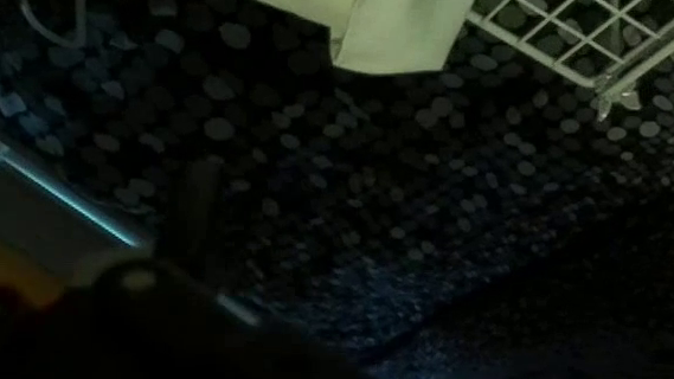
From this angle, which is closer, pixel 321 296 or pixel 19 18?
pixel 19 18

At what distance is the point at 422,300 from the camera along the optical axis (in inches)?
54.26

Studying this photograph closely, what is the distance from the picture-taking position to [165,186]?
4.391ft

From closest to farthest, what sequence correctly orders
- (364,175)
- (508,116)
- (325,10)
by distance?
(325,10), (508,116), (364,175)

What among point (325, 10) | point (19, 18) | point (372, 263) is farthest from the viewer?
point (372, 263)

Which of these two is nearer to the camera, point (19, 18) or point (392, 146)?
point (19, 18)

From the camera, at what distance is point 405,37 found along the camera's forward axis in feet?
1.53

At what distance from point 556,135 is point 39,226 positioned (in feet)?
2.78

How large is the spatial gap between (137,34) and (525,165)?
516 millimetres

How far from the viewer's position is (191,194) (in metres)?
0.15

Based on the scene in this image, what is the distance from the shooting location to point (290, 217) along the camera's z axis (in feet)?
4.31

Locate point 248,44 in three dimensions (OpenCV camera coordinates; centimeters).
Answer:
(-11.0, -18.0, 105.9)

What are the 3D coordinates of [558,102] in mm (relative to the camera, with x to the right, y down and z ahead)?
(250, -100, 998)

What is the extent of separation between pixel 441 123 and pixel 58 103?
570mm

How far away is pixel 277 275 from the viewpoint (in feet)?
4.74

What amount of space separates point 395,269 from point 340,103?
342mm

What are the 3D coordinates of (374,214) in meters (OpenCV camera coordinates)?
(0.053, 0.035, 1.251)

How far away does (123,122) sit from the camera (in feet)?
4.09

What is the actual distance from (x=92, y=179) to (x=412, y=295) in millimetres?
538

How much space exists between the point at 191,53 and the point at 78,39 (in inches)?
7.63

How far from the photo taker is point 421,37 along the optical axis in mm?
467

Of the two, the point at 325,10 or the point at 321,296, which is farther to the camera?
the point at 321,296

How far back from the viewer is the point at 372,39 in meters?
0.46
